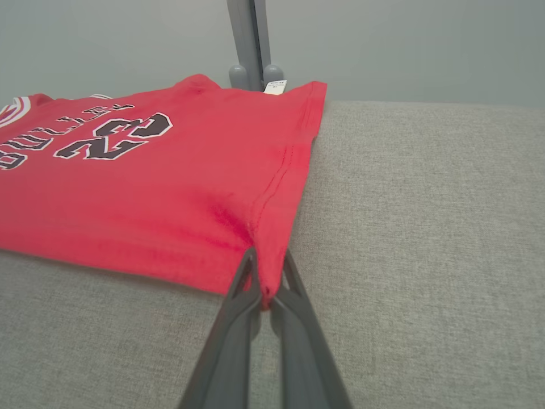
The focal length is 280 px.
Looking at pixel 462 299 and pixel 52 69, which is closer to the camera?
pixel 462 299

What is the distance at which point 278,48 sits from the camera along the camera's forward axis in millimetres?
546

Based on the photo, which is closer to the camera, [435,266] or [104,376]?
[104,376]

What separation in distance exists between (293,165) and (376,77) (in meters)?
0.45

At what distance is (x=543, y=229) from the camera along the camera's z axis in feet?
0.57

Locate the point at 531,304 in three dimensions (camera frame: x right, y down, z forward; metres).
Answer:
(0.139, 0.054, 0.147)

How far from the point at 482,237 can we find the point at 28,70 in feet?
3.10

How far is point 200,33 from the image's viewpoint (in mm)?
544

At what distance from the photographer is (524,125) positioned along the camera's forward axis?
0.802ft

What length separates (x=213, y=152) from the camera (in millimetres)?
218

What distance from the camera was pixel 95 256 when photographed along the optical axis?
16.2cm

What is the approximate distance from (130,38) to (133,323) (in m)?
0.61

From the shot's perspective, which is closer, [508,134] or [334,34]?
[508,134]

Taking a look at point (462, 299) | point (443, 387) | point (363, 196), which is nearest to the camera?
point (443, 387)

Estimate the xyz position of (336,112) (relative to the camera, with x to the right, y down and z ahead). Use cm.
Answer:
(6.0, -8.7, 27.5)

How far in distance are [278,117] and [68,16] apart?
1.906 ft

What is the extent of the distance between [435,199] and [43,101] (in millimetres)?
452

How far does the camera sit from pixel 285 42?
53.5 cm

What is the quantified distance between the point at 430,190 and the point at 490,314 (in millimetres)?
87

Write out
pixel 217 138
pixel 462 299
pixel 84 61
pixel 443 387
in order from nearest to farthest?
pixel 443 387, pixel 462 299, pixel 217 138, pixel 84 61

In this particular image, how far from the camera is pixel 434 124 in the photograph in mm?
252

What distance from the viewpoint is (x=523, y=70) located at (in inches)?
19.45

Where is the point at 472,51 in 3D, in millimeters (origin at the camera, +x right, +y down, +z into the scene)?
(334, -254, 489)
